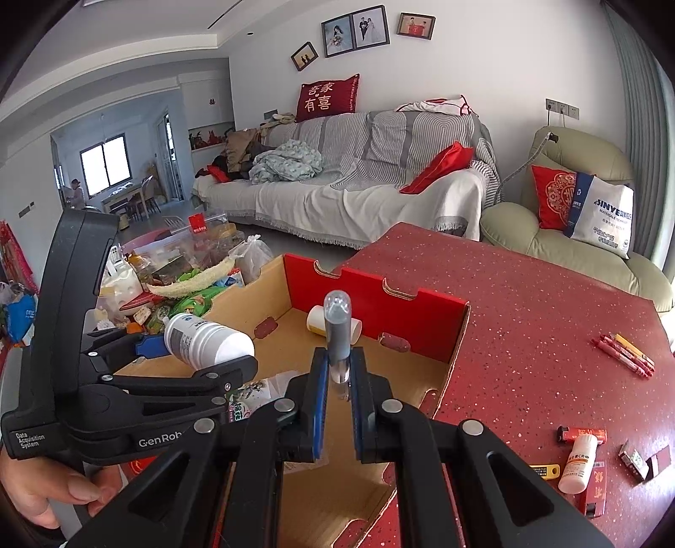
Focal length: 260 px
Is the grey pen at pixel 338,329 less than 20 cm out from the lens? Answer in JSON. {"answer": true}
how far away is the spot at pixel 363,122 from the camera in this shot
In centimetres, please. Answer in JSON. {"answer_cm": 167.9}
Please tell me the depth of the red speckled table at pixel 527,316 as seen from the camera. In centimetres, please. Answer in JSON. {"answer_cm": 32.6}
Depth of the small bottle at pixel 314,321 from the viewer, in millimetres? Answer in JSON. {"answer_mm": 315}
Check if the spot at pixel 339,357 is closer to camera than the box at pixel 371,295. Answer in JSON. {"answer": true}
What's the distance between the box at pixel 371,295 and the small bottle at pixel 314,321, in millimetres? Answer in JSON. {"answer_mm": 78}
